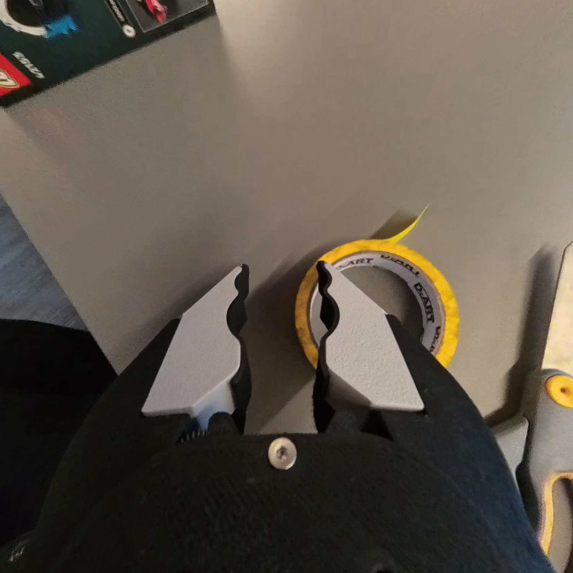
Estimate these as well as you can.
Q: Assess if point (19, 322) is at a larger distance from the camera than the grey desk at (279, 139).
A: Yep
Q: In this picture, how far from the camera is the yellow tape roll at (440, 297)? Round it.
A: 15 cm
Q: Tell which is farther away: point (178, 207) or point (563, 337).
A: Point (178, 207)
